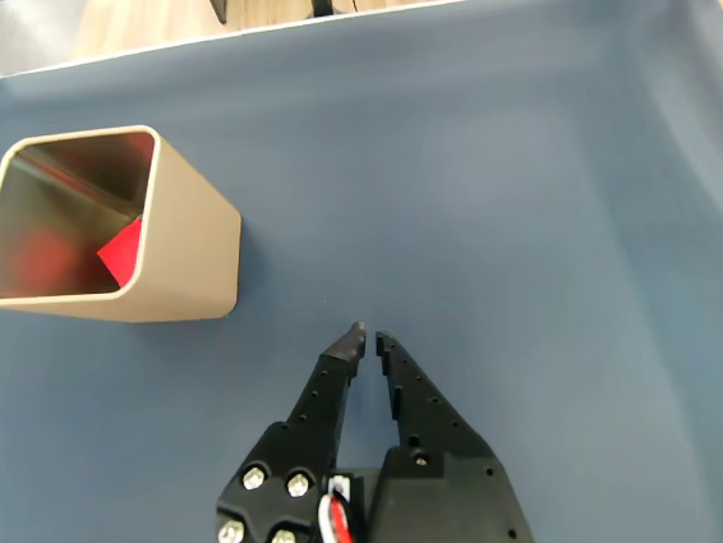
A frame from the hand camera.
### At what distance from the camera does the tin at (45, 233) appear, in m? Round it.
Roughly 0.16 metres.

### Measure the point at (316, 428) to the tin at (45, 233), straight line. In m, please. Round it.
Around 0.18 metres.

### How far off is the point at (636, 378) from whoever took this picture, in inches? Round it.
Roughly 6 inches from the viewpoint.

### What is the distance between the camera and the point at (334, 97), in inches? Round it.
It's about 9 inches away.

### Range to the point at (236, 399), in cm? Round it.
Looks like 18 centimetres.

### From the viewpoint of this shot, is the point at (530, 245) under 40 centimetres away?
Yes.

